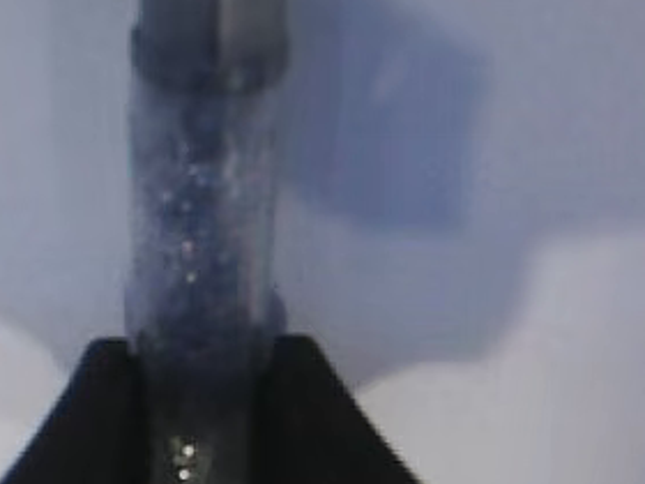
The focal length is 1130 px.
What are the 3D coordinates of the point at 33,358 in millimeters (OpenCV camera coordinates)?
(-33, 13, 128)

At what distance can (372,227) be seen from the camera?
4.59 inches

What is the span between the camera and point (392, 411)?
131 millimetres

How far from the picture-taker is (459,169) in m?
0.114

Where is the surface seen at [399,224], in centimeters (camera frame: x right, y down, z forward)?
(0.8, -0.2, 11.7)

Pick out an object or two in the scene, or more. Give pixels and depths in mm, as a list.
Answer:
- silvery-blue glitter glue tube [206,203]: 103 mm

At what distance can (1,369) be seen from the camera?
0.423ft

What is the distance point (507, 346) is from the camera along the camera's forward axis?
12.6cm

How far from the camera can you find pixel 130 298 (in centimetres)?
12.0

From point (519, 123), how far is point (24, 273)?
55 millimetres

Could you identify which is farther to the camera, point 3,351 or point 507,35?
point 3,351

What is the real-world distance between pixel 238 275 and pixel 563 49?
3.7 cm

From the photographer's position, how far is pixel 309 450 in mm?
94

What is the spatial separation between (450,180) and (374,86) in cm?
1.3

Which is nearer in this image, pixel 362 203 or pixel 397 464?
pixel 397 464

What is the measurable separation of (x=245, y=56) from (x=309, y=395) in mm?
31

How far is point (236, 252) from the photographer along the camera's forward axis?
106 mm
